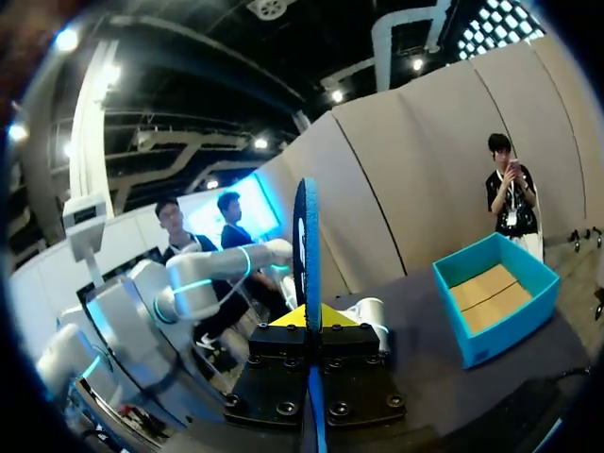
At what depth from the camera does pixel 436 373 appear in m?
0.346

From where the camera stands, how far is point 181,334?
1.807 feet

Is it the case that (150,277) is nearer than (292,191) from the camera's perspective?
Yes

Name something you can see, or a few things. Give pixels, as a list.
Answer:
- insole (307, 236)

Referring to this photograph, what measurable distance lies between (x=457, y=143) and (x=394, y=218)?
0.882 metres

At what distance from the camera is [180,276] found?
16.81 inches

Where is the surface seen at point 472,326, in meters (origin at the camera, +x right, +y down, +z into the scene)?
(0.461, 0.276, 0.399)

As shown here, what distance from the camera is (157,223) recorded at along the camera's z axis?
2249 millimetres

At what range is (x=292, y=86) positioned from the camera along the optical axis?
14.191ft

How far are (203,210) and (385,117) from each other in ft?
6.837

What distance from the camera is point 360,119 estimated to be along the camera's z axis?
4.592 ft

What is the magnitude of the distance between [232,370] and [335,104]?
20.772 feet

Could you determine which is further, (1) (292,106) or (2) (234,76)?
(1) (292,106)

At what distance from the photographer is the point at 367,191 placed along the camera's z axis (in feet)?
5.081

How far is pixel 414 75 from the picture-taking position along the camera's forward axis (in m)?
3.722

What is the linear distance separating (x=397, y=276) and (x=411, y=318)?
115.6 centimetres

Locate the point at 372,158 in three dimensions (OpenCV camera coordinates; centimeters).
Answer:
(45.3, -59.1, 146.5)

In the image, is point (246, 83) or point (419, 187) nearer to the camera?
point (419, 187)
